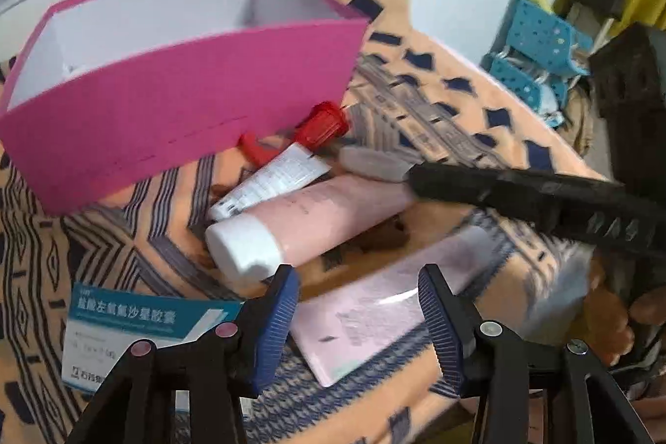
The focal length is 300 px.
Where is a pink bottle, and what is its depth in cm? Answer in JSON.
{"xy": [293, 228], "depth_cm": 15.1}
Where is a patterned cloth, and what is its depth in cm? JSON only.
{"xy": [416, 99], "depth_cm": 35.2}
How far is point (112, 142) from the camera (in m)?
0.152
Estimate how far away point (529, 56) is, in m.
0.749
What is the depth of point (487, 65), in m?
0.872
